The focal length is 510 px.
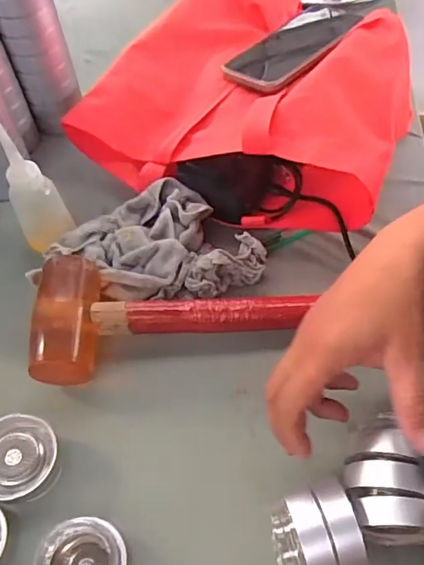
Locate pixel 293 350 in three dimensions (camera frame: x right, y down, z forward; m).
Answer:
(0.058, 0.050, 0.351)

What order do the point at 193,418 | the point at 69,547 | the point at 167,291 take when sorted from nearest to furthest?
the point at 69,547
the point at 193,418
the point at 167,291

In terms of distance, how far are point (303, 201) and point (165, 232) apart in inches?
5.55

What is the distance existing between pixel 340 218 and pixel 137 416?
0.864 feet

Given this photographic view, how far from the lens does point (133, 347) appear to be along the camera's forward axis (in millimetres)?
464

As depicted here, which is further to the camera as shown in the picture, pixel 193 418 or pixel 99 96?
pixel 99 96

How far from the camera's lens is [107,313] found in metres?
0.441

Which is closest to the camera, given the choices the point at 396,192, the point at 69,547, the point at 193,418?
the point at 69,547

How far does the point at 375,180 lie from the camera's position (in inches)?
17.80

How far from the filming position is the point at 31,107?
23.70 inches

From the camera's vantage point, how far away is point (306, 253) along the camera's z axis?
516 mm

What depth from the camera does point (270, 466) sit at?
0.390m

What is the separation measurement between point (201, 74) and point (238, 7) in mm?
86

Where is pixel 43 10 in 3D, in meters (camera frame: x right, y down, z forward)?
(-0.162, -0.259, 0.535)

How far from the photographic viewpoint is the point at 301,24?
0.632 m

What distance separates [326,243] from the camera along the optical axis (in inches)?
20.76

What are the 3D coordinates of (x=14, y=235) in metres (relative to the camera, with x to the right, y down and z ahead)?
(-0.200, -0.043, 0.538)

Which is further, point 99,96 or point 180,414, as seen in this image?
point 99,96

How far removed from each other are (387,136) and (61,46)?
13.85 inches

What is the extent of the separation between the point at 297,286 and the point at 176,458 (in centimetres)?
20.0

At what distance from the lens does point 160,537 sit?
1.194 feet

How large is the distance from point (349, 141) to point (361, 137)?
0.058 feet

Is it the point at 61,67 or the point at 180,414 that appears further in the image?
the point at 61,67
